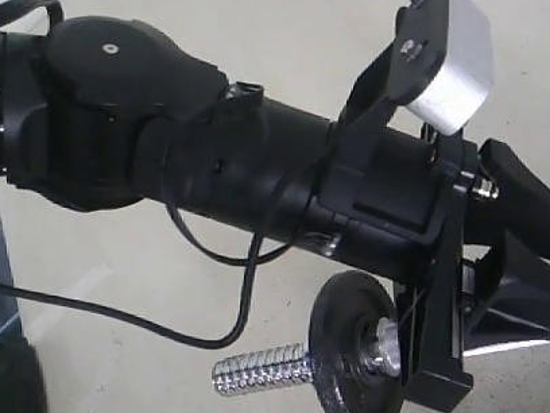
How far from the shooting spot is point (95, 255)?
614mm

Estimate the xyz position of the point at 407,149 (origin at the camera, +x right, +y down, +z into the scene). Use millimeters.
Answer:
(52, -22, 257)

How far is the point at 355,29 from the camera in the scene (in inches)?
21.60

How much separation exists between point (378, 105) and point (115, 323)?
1.290ft

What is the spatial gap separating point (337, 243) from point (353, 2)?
0.355 metres

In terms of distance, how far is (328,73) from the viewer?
1.790 ft

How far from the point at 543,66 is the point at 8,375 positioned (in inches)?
16.47

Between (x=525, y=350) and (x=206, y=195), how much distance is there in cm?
22.1

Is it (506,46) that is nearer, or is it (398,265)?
(398,265)

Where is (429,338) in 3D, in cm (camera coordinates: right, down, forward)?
(5.4, 4.6, 22.9)

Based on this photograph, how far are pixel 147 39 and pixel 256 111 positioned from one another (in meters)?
0.051

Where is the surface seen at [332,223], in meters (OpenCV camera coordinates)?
(0.023, 0.007, 0.260)

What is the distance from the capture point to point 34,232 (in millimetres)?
677

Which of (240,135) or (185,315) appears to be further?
(185,315)

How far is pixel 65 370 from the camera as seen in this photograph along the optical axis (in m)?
0.572

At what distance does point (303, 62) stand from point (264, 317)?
0.727 feet

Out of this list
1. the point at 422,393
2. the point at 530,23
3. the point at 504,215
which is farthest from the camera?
the point at 530,23

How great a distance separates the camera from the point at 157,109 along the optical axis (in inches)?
9.92

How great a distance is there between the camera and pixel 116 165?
0.261 meters

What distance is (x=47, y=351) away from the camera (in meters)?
0.594

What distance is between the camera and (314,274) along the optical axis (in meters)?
0.475

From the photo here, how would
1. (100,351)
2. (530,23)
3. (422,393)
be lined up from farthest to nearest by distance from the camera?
1. (100,351)
2. (530,23)
3. (422,393)

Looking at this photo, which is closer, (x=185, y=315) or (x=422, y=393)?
(x=422, y=393)
